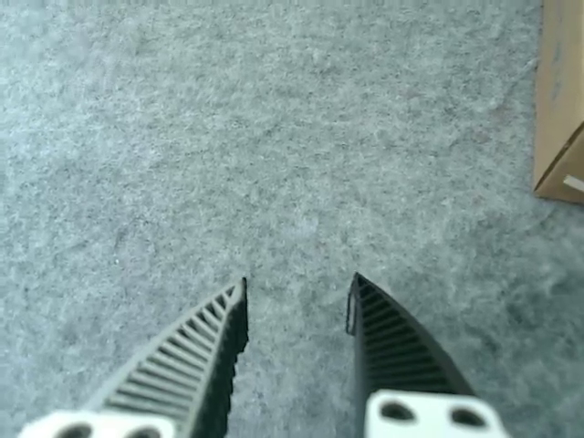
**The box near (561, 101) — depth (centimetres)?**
~17.5 centimetres

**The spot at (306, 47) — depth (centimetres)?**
~25.9 centimetres

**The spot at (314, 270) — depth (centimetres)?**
~18.9 centimetres

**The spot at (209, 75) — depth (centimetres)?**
~26.0 centimetres

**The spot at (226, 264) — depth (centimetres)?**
~19.6 centimetres

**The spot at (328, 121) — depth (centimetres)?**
~22.9 centimetres

